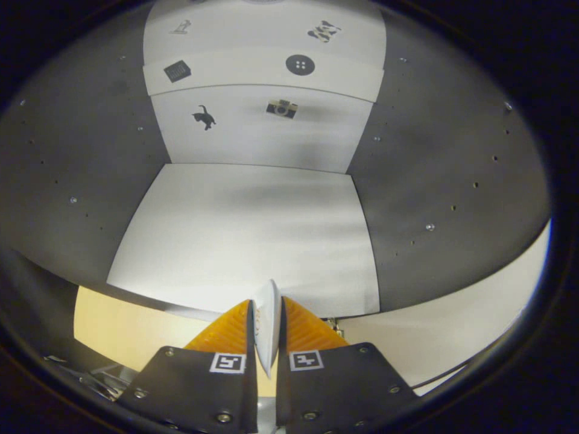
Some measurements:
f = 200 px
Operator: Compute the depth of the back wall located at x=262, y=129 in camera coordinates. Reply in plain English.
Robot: Its depth is about 284mm.
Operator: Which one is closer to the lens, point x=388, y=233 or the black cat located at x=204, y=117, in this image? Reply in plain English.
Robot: That's point x=388, y=233.
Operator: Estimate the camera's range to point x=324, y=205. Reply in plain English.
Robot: Approximately 287mm.
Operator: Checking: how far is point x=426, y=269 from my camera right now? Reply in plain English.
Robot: I'd say 135mm.
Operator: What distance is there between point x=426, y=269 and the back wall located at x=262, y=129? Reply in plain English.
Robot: Estimated: 302mm.
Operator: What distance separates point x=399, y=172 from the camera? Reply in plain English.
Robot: Roughly 192mm.
